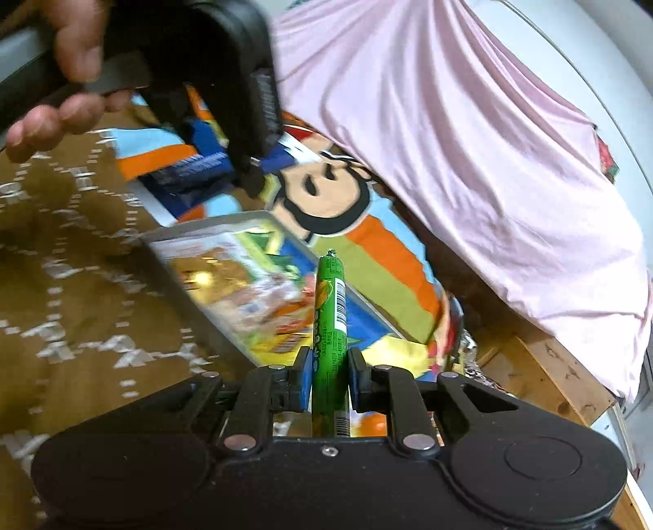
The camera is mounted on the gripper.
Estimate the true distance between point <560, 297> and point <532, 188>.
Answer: Estimated: 26.7 cm.
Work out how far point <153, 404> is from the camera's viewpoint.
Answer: It's 6.8 cm away.
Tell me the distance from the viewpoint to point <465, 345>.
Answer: It's about 58.7 cm away.
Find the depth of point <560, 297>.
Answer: Roughly 56.0 cm.
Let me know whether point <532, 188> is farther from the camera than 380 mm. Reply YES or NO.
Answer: YES
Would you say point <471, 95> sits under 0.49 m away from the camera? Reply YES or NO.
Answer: NO
